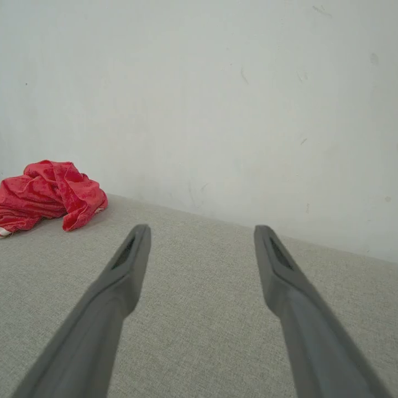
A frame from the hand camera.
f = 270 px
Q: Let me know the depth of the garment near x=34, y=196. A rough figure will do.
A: About 17 inches
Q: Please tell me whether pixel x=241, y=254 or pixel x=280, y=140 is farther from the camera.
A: Pixel x=280, y=140
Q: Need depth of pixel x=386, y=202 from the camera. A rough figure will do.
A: About 18 inches
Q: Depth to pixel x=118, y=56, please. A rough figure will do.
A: About 23 inches
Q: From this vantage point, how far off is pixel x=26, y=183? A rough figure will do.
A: About 17 inches
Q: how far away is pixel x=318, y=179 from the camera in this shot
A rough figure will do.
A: About 19 inches
